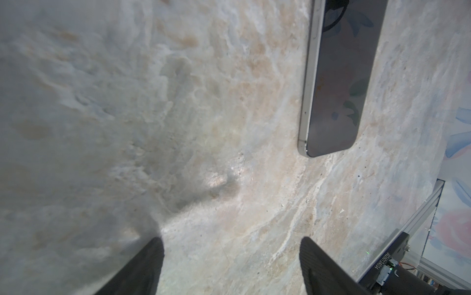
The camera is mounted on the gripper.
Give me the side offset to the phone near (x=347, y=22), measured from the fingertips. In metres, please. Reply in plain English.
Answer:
0.081 metres to the right.
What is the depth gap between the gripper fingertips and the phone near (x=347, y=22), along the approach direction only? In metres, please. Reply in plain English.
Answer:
About 0.075 metres along the axis.
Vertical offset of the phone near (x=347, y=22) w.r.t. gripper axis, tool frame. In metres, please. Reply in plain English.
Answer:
Move 0.111 metres up.
